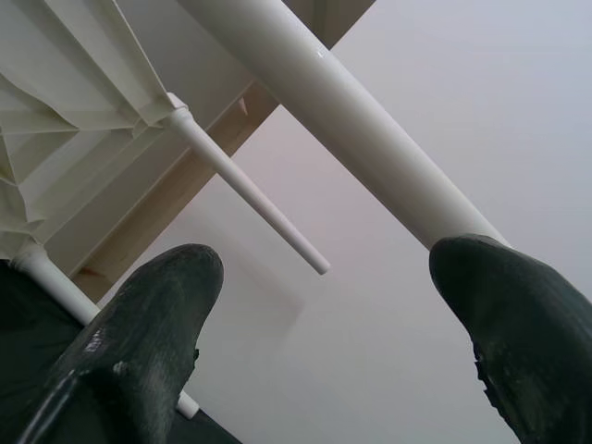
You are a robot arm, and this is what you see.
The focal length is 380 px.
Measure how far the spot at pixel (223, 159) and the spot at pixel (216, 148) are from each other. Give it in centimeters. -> Straight line: 2.1 cm.
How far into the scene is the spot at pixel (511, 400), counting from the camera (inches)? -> It's 2.9 in away.
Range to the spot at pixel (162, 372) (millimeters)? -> Approximately 65 mm.
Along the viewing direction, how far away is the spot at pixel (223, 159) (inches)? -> About 18.8 in.
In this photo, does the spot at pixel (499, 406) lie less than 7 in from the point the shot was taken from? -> yes
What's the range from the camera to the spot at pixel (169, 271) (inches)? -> Looks like 3.0 in.
